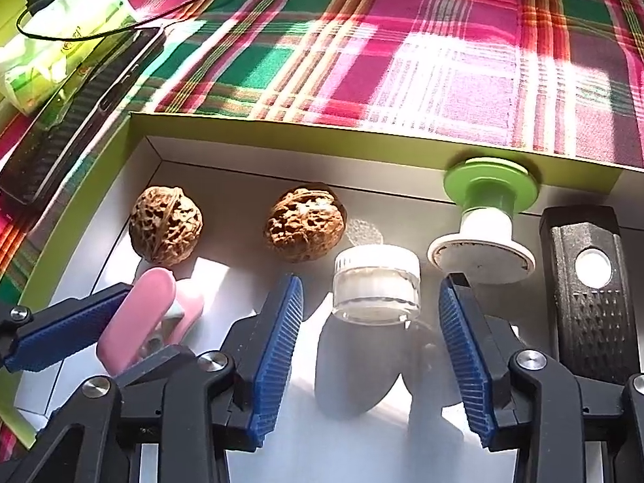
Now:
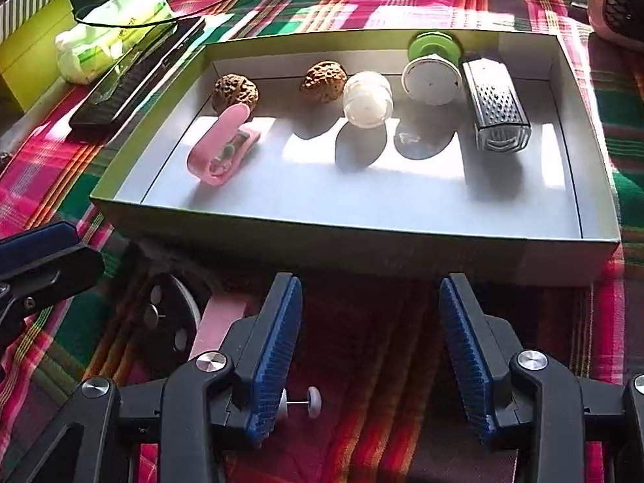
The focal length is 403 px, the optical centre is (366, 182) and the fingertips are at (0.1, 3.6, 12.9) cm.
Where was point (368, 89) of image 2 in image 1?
[377, 281]
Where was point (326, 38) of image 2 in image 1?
[315, 134]
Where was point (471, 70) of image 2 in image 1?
[565, 257]
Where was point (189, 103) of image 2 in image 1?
[113, 209]
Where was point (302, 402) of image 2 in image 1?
out of view
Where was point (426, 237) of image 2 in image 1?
out of view
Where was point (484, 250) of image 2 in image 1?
out of view
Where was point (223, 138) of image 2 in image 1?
[141, 330]
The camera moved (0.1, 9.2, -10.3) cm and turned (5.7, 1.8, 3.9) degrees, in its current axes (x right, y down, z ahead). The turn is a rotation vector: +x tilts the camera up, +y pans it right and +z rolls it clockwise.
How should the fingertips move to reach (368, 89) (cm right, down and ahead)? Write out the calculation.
Match in image 1: (377, 281)
Lens distortion: small
With the camera's turn undone = (377, 281) rotated by (-5.7, -1.8, -3.9) degrees = (373, 324)
Shift in y = 324 - 89 = 235 px
Pixels from centre = 324 - 182 = 142 px
Depth = (focal length * move down - pixels from centre * move ahead) / shift = (403 * 9.2 - 142 * (-10.3)) / 235 = (3707.6 - (-1462.6)) / 235 = 5170.2 / 235 = 22.0 cm
Right of the camera = (x - centre x) * depth / focal length = (368 - 366) * 22.0 / 403 = 0.1 cm
Down from the camera = (y - centre y) * depth / focal length = (89 - 182) * 22.0 / 403 = -5.1 cm
From the fingertips = (right, down, depth) - fingertips = (0.1, -5.1, 22.0) - (0.1, 3.6, 12.9) = (0.0, -8.7, 9.1) cm
Between the fingers? no
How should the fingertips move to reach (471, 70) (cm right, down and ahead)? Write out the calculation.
Match in image 1: (565, 257)
Lens distortion: noticeable, but triangulation still works here
With the camera's turn undone = (565, 257) rotated by (-5.7, -1.8, -3.9) degrees = (560, 284)
Shift in y = 284 - 70 = 214 px
Pixels from centre = 284 - 182 = 102 px
Depth = (focal length * move down - pixels from centre * move ahead) / shift = (403 * 9.2 - 102 * (-10.3)) / 214 = (3707.6 - (-1050.6)) / 214 = 4758.2 / 214 = 22.2 cm
Right of the camera: about 6.1 cm
Down from the camera: about -6.5 cm
From the fingertips = (right, down, depth) - fingertips = (6.1, -6.5, 22.2) - (0.1, 3.6, 12.9) = (6.0, -10.1, 9.3) cm
Between the fingers? no
